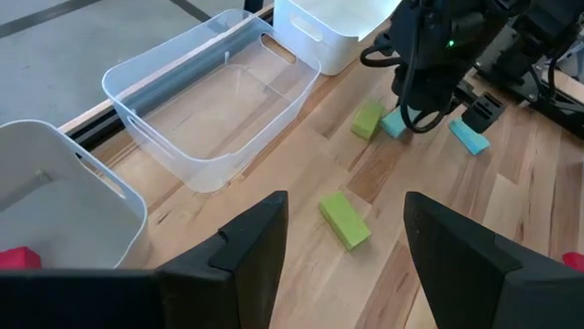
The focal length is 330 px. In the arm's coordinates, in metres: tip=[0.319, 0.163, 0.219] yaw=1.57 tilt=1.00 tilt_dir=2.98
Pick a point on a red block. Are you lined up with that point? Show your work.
Red block: pixel (18, 258)
Spot straight below the gripper: (271, 320)
Gap right in the picture ≈ -0.198 m
Gap up in the picture ≈ 0.029 m
Picture right, in the arm's axes = (cos(yaw), sin(yaw)) = (cos(1.57), sin(1.57)) = (0.001, 1.000)
Picture up, in the arm's axes = (-sin(yaw), cos(yaw)) = (-1.000, 0.001)
Move = gap right × picture right + gap up × picture up = -0.198 × (0.001, 1.000) + 0.029 × (-1.000, 0.001) = (-0.029, -0.198) m
Goal = tip + move = (0.319, 0.163) + (-0.029, -0.198) = (0.290, -0.035) m
Distance to move = √((-0.029)² + (-0.198)²) = 0.200 m
Lined up (within 0.02 m)? 0.200 ≥ 0.02, so no
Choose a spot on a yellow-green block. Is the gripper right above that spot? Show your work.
Yellow-green block: pixel (344, 219)
Spot straight below the gripper: (271, 320)
Gap right in the picture ≈ 0.066 m
Gap up in the picture ≈ 0.098 m
Picture right, in the arm's axes = (cos(yaw), sin(yaw)) = (cos(1.57), sin(1.57)) = (0.001, 1.000)
Picture up, in the arm's axes = (-sin(yaw), cos(yaw)) = (-1.000, 0.001)
Move = gap right × picture right + gap up × picture up = 0.066 × (0.001, 1.000) + 0.098 × (-1.000, 0.001) = (-0.098, 0.066) m
Goal = tip + move = (0.319, 0.163) + (-0.098, 0.066) = (0.221, 0.229) m
Distance to move = √((-0.098)² + 0.066²) = 0.118 m
Lined up (within 0.02 m)? 0.118 ≥ 0.02, so no
